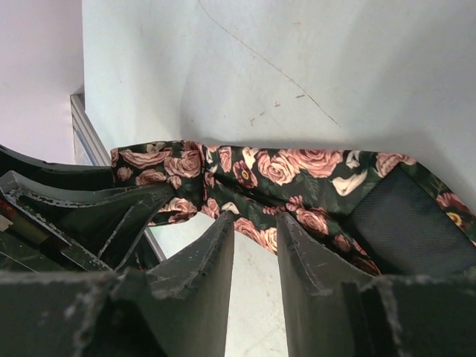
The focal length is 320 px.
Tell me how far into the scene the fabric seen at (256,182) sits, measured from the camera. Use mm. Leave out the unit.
219
